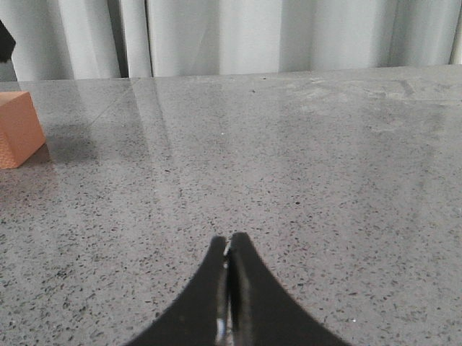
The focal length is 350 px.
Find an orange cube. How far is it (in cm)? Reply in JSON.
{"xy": [22, 133], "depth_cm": 35.9}
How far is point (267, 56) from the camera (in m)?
0.630
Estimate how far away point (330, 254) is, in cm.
22.5
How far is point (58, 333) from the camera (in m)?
0.184
